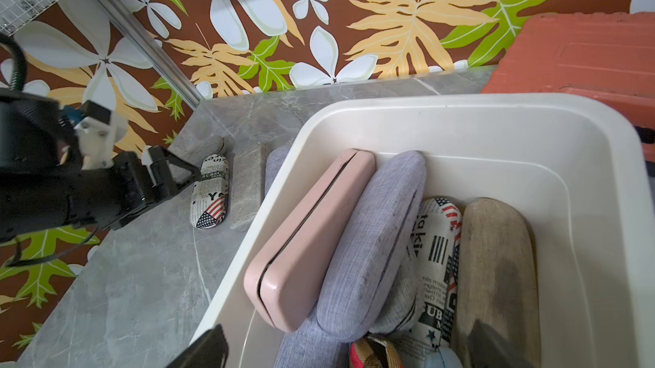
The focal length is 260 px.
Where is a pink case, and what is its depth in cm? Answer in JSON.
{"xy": [285, 274], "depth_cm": 16.9}
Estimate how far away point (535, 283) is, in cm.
21.5
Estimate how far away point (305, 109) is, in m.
0.571
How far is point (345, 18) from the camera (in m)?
0.487
